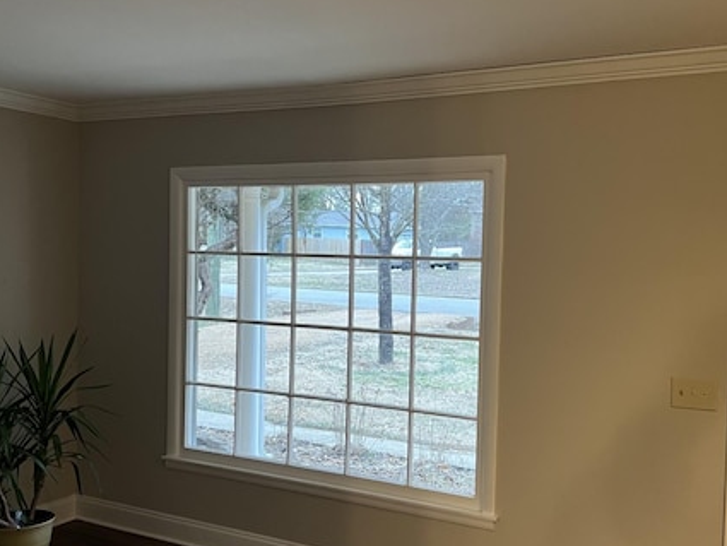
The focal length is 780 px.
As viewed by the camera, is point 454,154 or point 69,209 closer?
point 454,154

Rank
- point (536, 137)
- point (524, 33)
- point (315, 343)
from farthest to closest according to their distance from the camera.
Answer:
1. point (315, 343)
2. point (536, 137)
3. point (524, 33)

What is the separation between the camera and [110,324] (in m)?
4.36

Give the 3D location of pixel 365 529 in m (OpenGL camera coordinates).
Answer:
(0.01, -1.19, -3.60)

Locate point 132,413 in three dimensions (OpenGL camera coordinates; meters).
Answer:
(-1.27, -0.77, -4.29)

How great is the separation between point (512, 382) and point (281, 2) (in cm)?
176

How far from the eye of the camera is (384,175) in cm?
355

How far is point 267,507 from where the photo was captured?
3.88 m

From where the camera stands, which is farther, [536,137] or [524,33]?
[536,137]

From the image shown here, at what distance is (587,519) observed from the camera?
10.2 feet

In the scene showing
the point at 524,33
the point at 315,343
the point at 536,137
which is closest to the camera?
the point at 524,33

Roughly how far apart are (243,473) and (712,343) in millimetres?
2306

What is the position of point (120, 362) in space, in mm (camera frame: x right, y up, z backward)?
(-1341, -492, -4324)

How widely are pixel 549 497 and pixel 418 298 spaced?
3.34ft

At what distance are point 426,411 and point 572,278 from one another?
90 centimetres

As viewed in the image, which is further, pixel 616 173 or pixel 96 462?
pixel 96 462

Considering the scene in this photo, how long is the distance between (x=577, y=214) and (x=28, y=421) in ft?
8.78

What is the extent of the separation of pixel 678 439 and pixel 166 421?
8.46 ft

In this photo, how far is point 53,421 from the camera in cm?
385

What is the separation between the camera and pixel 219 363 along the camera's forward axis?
415 centimetres

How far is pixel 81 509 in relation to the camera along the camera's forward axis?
4.49 metres

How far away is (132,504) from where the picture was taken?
4.31 metres

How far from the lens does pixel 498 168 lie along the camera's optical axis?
129 inches
